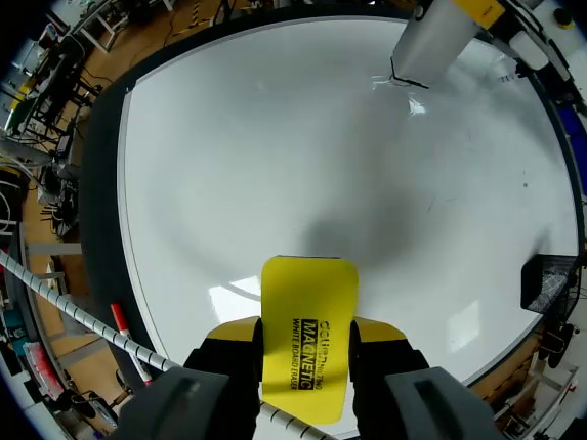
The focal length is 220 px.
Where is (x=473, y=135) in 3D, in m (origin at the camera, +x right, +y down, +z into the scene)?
(0.231, -0.114, 0.191)

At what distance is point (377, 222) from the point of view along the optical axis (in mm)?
190

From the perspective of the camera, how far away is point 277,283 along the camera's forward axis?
9.5cm

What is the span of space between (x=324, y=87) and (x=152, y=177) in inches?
8.62

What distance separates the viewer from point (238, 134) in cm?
20.6

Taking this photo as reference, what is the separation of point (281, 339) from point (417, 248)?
0.530 ft

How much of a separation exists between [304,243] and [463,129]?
246 millimetres

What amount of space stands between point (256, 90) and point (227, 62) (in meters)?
0.075

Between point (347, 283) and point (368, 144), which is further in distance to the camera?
point (368, 144)

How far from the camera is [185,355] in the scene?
188 millimetres

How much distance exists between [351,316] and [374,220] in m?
0.119

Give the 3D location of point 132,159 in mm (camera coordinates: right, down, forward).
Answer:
(-208, -80, 213)

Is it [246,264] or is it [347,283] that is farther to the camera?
[246,264]

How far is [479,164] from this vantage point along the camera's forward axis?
188mm

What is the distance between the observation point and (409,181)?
19.1 centimetres

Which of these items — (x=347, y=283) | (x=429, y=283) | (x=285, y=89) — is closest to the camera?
(x=347, y=283)

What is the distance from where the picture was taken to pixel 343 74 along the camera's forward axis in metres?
0.206

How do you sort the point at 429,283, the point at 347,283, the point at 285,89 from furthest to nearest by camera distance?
the point at 285,89 → the point at 429,283 → the point at 347,283

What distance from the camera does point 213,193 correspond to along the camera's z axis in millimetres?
201

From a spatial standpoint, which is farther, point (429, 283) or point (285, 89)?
point (285, 89)

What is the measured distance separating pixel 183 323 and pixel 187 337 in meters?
0.016

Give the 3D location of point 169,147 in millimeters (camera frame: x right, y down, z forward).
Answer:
(-144, -84, 210)

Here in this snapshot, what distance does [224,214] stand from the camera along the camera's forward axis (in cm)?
19.9
